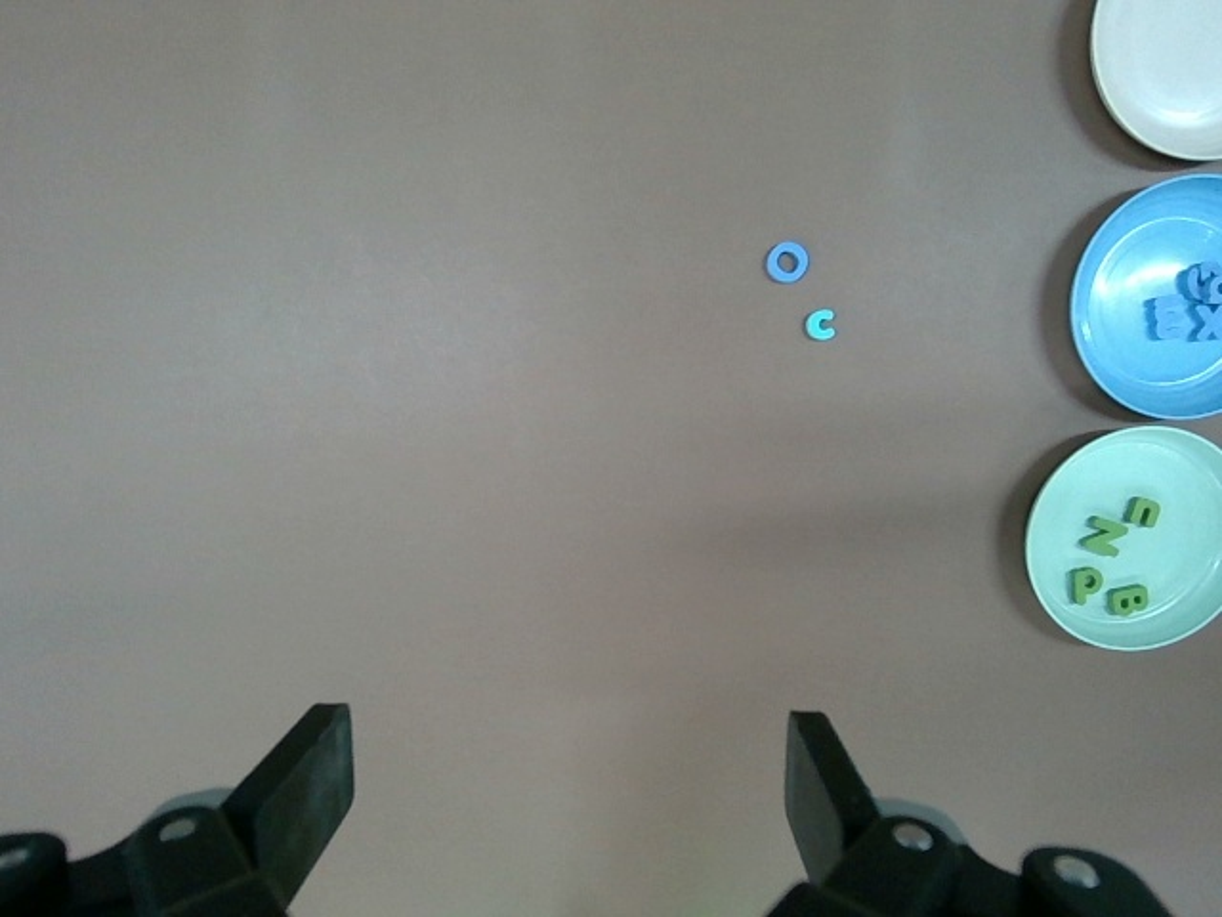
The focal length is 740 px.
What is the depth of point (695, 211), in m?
0.62
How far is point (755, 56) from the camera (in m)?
0.60
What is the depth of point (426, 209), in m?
0.62
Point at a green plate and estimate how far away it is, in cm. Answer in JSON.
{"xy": [1127, 520], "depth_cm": 64.9}
